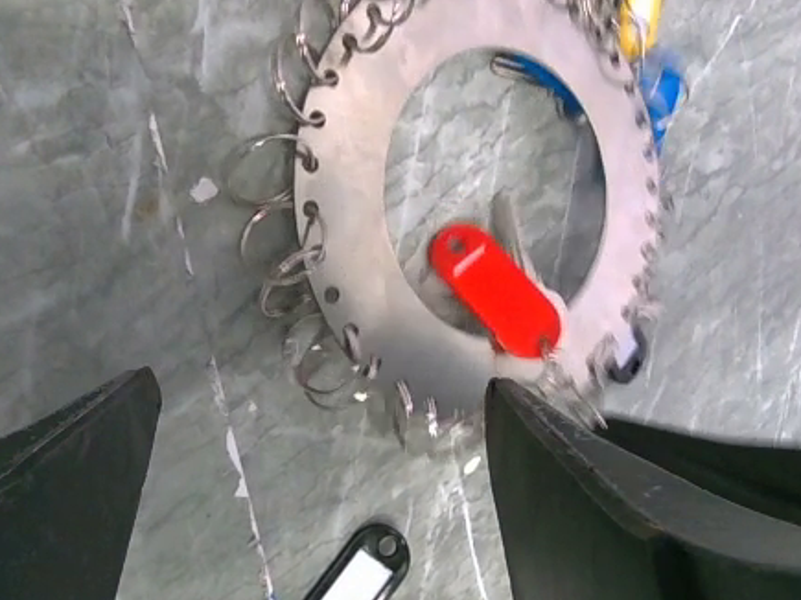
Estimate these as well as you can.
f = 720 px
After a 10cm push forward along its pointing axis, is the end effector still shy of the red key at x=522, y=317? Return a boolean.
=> false
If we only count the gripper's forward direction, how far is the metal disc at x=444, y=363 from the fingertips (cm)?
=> about 4.5cm
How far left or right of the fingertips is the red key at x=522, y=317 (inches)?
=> 2.3in right
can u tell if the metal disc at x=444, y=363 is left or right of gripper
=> right
